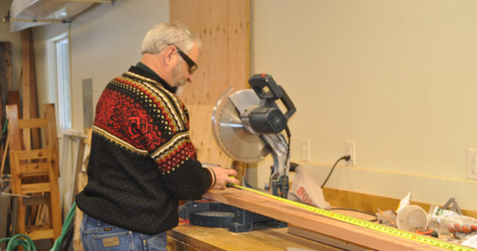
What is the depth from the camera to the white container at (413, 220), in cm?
191.7
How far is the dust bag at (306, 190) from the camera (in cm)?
223.6
